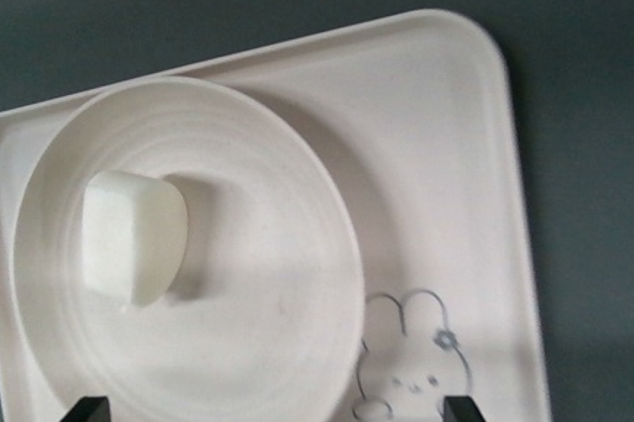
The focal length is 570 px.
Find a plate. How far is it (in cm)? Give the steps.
Pixel: (222, 376)
Endpoints: (47, 148), (335, 408)
Size in the image = √((335 − 47)² + (408 − 148)²) = 388 px
True size ≈ 20.3 cm
Distance = focal length × true size / size in the image = 570 × 20.3 / 388 = 29.8 cm
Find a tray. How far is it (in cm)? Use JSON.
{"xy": [398, 98], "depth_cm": 25.4}
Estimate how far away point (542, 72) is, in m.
0.235
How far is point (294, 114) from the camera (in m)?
0.272
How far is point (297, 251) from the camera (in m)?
0.274
